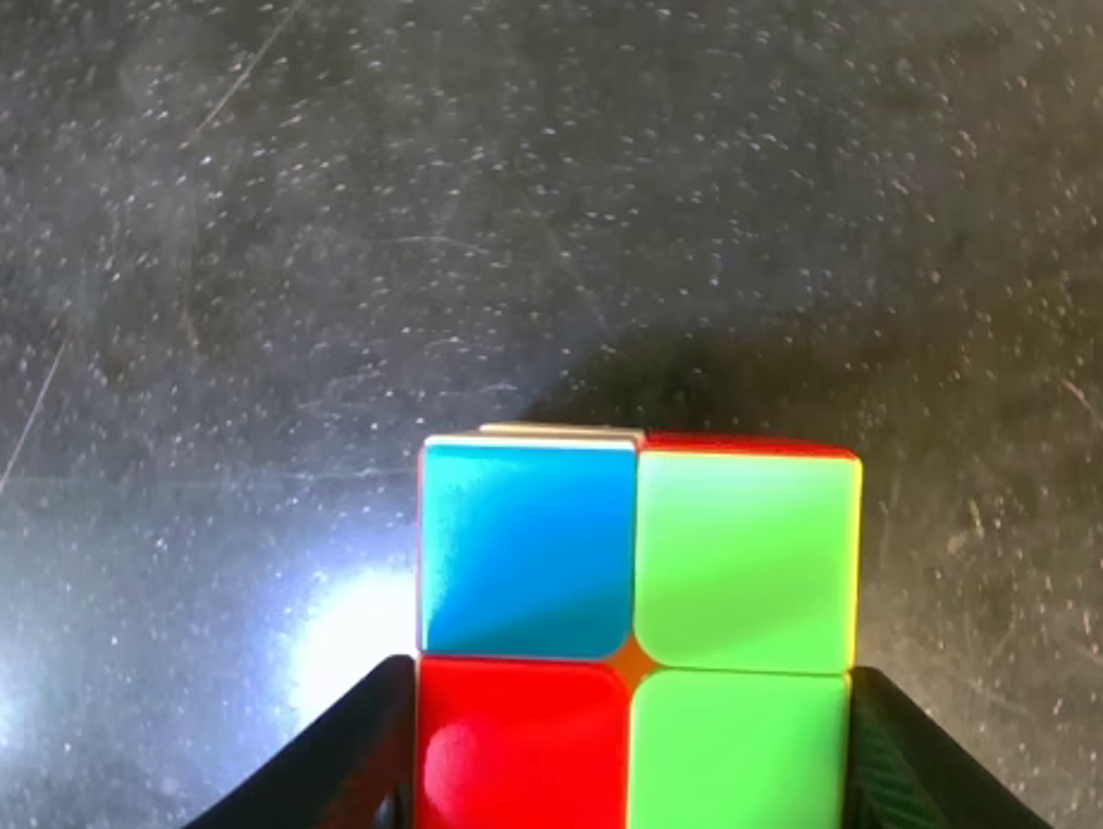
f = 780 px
Could you tell me whether the small colour cube at (526, 565) would fit into a gap 4 cm wide?
A. Yes
B. No
A. Yes
What is the distance between the camera and the small colour cube at (526, 565)?
A. 5.3 cm
B. 13.8 cm
C. 8.5 cm
D. 3.3 cm
C. 8.5 cm
